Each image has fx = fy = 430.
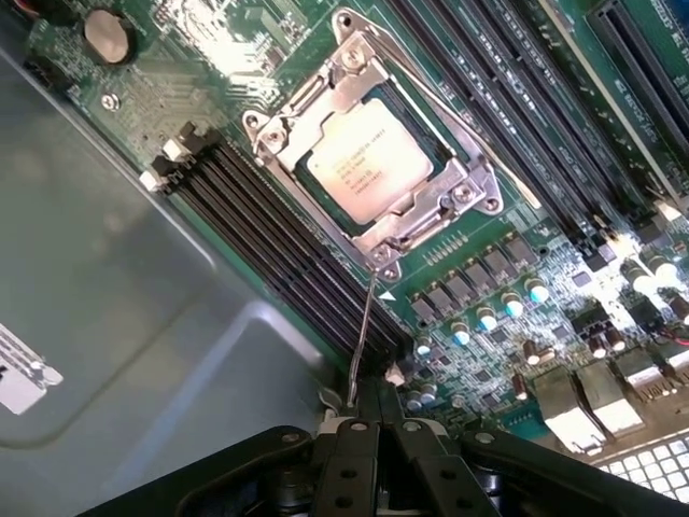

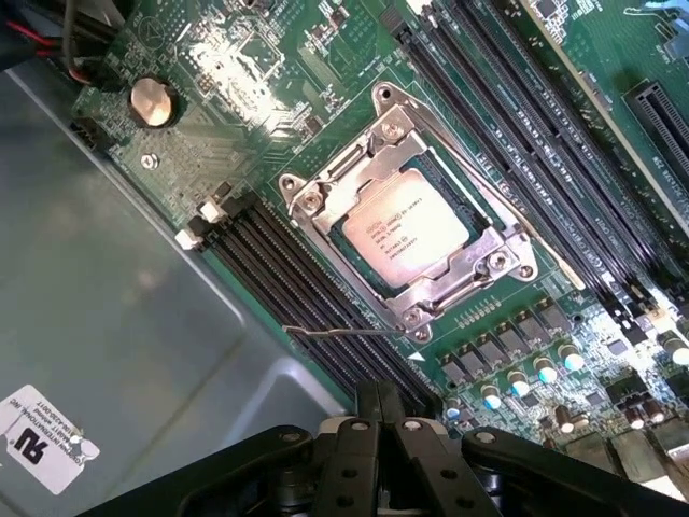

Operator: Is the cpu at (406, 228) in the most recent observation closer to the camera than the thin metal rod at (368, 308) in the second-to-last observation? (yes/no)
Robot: yes
